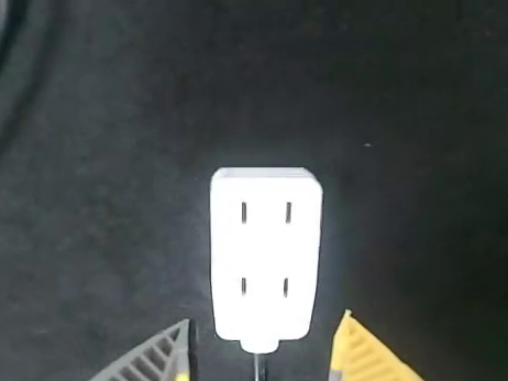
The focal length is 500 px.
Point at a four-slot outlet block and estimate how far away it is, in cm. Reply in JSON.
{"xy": [266, 253], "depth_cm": 13.5}
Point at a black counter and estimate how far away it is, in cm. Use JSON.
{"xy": [453, 132], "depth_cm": 14.2}
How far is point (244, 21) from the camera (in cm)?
13.5
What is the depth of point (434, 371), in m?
0.171
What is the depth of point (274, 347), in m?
0.153
